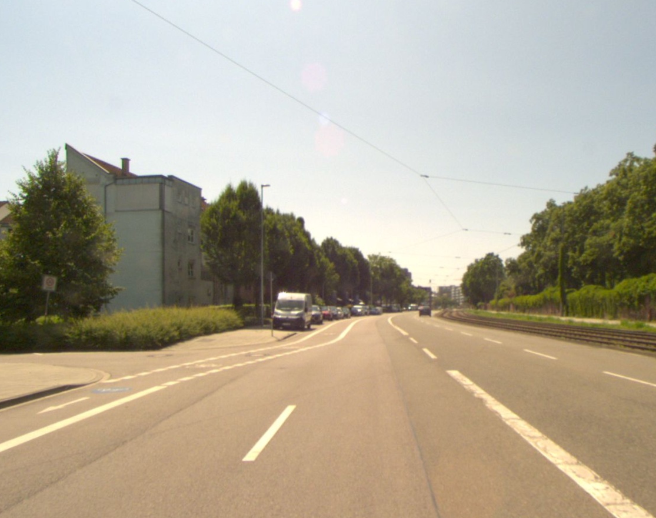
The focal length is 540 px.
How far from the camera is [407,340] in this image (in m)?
22.8

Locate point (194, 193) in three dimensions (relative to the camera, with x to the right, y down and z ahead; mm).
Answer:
(-10584, -5068, 45293)

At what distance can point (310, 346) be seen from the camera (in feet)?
72.5

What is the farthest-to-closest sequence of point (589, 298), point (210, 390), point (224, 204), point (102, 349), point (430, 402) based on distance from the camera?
1. point (589, 298)
2. point (224, 204)
3. point (102, 349)
4. point (210, 390)
5. point (430, 402)

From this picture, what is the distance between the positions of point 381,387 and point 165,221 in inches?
1312

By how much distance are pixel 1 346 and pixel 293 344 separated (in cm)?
1180

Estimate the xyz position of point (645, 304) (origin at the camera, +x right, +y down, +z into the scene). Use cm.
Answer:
(2307, 333, 3681)

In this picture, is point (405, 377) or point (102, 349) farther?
point (102, 349)

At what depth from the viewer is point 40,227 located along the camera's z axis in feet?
81.0

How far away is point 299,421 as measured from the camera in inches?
299

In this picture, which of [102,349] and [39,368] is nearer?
[39,368]

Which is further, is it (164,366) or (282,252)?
(282,252)

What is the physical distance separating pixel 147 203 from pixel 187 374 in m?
29.6

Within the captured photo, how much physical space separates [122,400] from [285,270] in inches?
1685

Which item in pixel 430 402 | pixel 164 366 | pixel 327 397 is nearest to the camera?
pixel 430 402

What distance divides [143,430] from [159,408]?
1.64m

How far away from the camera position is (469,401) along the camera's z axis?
8514 millimetres

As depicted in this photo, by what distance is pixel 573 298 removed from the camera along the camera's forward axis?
55.0 metres

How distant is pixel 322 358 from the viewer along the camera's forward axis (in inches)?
655

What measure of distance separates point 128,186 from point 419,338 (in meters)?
27.2

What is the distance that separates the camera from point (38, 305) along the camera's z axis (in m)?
24.0

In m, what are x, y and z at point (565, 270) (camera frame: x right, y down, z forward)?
(26.88, 1.33, 58.19)

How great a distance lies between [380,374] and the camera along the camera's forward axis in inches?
480
